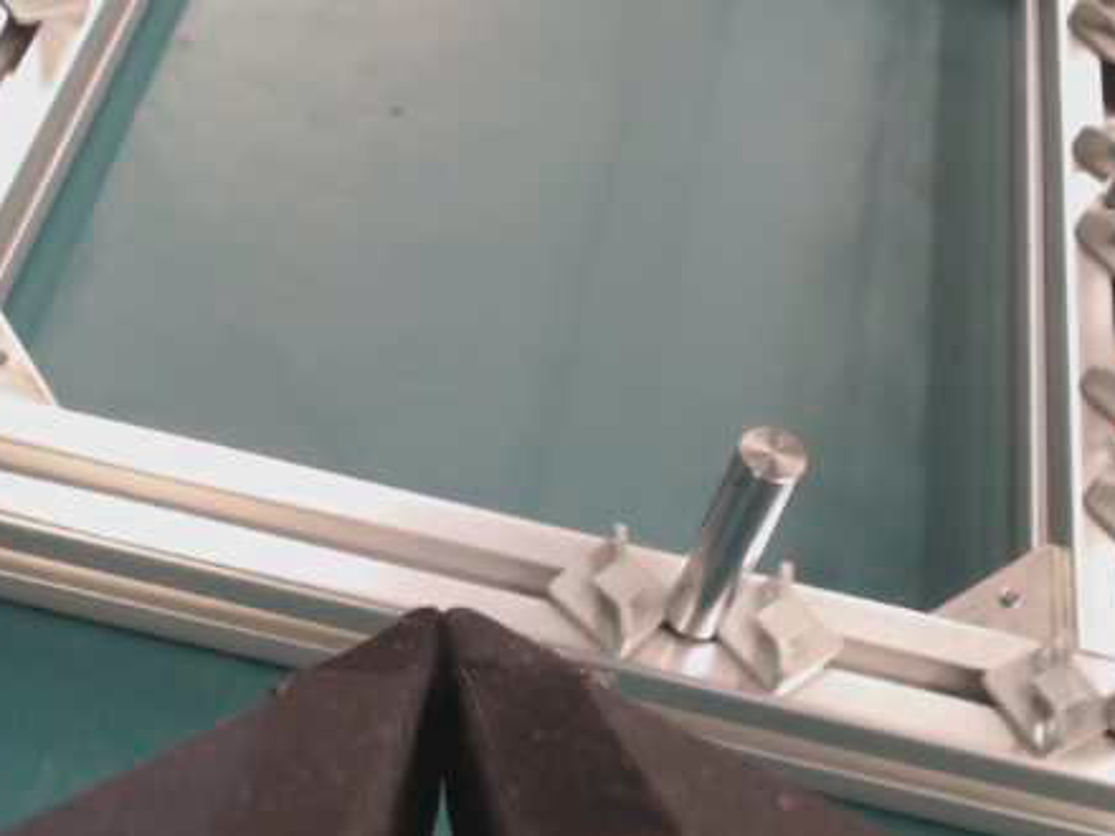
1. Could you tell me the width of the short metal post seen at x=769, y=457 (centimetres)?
1.2 centimetres.
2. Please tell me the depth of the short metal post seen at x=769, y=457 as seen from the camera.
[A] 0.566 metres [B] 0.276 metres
[B]
